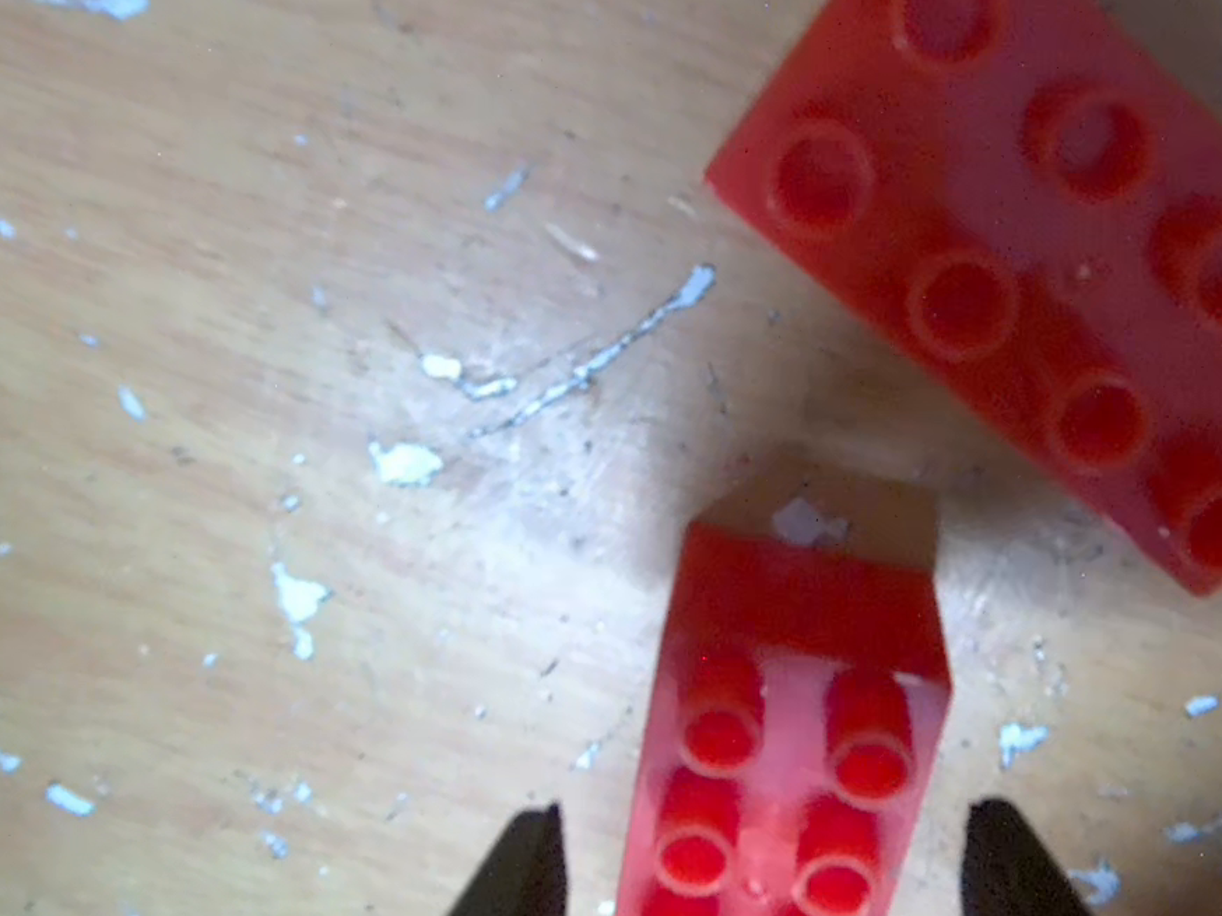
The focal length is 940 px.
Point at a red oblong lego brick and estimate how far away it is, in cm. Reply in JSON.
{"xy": [775, 843], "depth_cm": 10.6}
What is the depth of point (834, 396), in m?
0.109
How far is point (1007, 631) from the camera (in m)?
0.118
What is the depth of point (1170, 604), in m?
0.115
